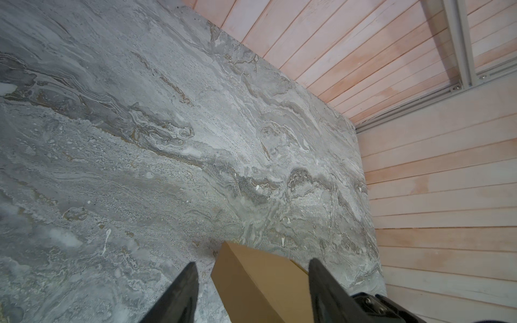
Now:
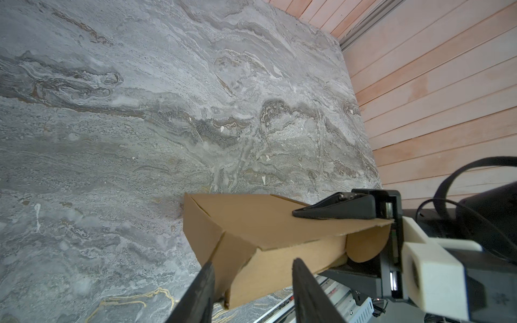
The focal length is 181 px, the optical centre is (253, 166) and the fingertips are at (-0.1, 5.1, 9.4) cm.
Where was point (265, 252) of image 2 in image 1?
out of view
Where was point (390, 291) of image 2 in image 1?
out of view
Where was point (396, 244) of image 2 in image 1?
out of view
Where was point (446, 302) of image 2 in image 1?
out of view
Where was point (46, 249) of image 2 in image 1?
[104, 274]
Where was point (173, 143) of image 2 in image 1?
[219, 193]
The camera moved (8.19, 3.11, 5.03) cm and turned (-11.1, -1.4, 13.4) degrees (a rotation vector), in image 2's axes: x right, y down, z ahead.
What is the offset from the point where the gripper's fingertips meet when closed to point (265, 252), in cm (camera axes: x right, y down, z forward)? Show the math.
Match in image 1: out of view, so can't triangulate
Depth ≈ 11.5 cm
Right of the camera ≈ 0.8 cm
Down from the camera ≈ 5.1 cm
From the fingertips = (right, down, depth) − fingertips = (0.8, 5.1, 11.5) − (-0.1, 5.1, 9.4) = (0.9, 0.0, 2.1) cm
If I closed now, would that point be between the fingertips? no
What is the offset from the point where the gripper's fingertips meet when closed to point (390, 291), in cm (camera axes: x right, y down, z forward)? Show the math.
Match in image 1: out of view, so can't triangulate
Depth ≈ 17.6 cm
Right of the camera ≈ 13.4 cm
Down from the camera ≈ 11.3 cm
From the fingertips = (right, down, depth) − fingertips = (13.4, 11.3, 17.6) − (-0.1, 5.1, 9.4) = (13.5, 6.2, 8.2) cm
If I closed now, would that point be between the fingertips? no
